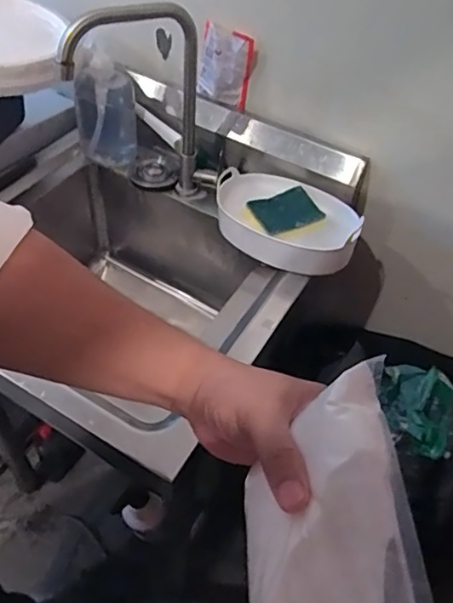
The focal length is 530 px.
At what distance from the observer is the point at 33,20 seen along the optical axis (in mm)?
787

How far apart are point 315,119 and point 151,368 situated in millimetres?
521

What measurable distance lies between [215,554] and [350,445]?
102.2cm

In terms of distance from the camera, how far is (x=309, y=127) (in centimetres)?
78.1

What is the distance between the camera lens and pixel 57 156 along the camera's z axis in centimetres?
89.8

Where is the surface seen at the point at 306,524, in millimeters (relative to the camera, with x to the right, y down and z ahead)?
(45, 122, 303)

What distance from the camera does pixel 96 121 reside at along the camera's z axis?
0.829 m

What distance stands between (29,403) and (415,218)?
583mm

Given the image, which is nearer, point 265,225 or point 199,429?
point 199,429

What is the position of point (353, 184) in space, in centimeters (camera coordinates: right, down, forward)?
(18.3, -16.9, 75.4)

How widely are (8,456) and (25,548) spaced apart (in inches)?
8.61

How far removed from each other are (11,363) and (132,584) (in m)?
0.976

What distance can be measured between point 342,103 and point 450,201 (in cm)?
20.6

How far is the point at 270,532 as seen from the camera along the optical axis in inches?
13.33

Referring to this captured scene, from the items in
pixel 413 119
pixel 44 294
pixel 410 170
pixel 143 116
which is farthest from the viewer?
pixel 143 116

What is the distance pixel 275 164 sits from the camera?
0.791 m

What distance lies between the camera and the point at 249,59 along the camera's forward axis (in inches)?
29.00

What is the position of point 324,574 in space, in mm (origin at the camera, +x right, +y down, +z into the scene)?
(51, 140, 284)

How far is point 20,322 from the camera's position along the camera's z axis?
0.379m

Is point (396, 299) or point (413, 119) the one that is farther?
point (396, 299)

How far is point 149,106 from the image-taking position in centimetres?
85.5

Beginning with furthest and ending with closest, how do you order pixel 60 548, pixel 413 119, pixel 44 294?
pixel 60 548 > pixel 413 119 > pixel 44 294

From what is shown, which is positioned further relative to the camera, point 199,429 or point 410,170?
point 410,170
